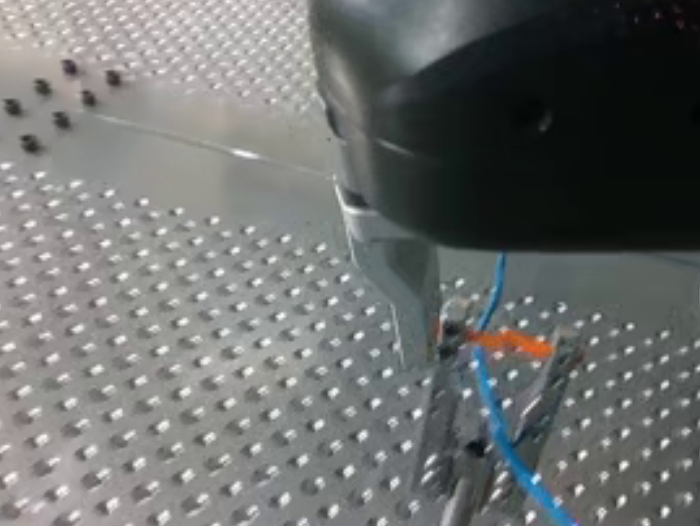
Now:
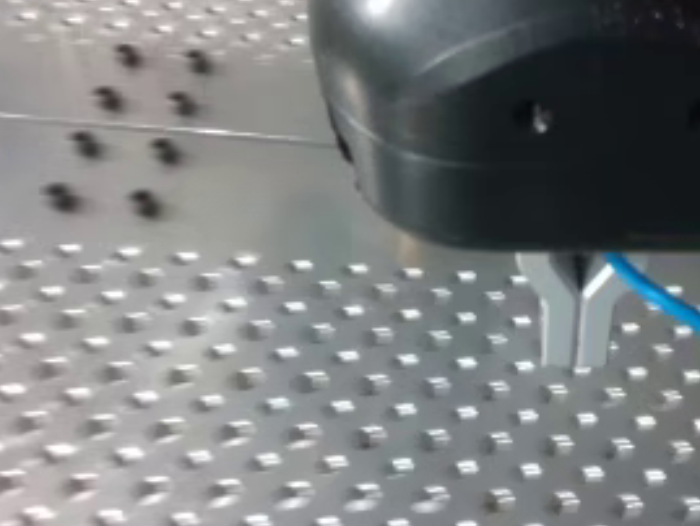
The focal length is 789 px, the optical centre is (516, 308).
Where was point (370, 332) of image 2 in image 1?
[128, 236]
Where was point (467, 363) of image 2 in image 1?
[181, 264]
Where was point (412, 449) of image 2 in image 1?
[116, 297]
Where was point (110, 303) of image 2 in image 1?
out of view
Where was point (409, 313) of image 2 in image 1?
[160, 231]
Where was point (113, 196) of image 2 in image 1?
[7, 137]
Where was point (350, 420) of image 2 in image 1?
[85, 275]
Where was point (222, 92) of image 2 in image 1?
[112, 97]
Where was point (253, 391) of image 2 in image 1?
[33, 249]
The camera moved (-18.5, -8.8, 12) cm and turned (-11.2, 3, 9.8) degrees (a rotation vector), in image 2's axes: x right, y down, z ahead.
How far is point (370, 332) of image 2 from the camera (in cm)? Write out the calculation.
In image 1: (128, 236)
Lens distortion: small
Corrected for the turn = (128, 236) rotated by (11.2, -3, -9.8) degrees = (42, 148)
Shift in x = 42 - 370 = -328 px
Pixels from centre = 42 - 516 = -474 px
Depth = (focal length * move right - pixels from centre * move ahead) / shift = (789 * (-18.5) - (-474) * 12) / (-328) = (-14596.5 - (-5688)) / (-328) = -8908.5 / (-328) = 27.2 cm
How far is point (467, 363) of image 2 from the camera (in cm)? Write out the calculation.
In image 1: (181, 264)
Lens distortion: small
Corrected for the turn = (181, 264) rotated by (11.2, -3, -9.8) degrees = (106, 168)
Shift in x = 106 - 467 = -361 px
Pixels from centre = 106 - 516 = -410 px
Depth = (focal length * move right - pixels from centre * move ahead) / shift = (789 * (-18.5) - (-410) * 12) / (-361) = (-14596.5 - (-4920)) / (-361) = -9676.5 / (-361) = 26.8 cm
